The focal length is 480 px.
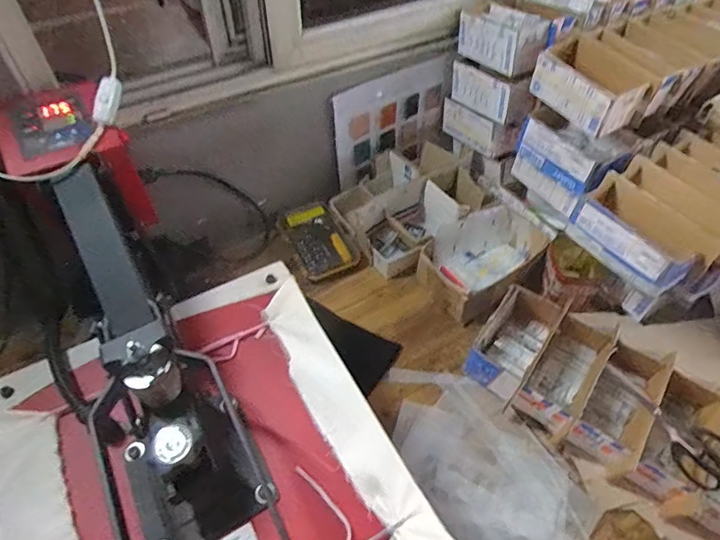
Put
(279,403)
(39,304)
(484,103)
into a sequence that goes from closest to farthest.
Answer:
(279,403)
(39,304)
(484,103)

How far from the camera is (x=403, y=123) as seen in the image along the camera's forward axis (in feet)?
3.373

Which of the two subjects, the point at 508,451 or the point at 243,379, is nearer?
the point at 243,379

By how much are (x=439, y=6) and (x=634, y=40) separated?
1.152 feet

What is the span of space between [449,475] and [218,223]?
0.631 m

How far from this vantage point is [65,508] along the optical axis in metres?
0.498

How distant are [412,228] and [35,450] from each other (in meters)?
0.731

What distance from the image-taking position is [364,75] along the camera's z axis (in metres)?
0.909

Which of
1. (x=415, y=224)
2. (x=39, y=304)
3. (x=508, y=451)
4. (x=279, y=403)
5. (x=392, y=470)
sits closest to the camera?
(x=392, y=470)

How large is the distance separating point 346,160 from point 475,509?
681mm

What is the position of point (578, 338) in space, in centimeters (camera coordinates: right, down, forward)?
(36.0, 11.3, 78.5)

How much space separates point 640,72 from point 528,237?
33.0cm

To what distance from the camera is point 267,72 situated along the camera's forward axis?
82.0 centimetres

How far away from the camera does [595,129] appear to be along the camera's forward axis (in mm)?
745

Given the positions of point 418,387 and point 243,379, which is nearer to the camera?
point 243,379

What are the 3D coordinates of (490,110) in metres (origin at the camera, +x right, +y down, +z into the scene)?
(0.249, -0.305, 0.913)

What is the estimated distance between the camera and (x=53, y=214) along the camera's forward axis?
0.662 meters

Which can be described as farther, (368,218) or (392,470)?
(368,218)

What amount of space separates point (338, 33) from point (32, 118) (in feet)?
1.621

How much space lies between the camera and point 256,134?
868 millimetres

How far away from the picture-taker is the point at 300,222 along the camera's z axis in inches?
39.31

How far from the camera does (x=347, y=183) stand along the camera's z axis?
3.365 ft

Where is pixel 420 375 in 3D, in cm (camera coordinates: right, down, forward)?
(10.0, 17.4, 78.6)
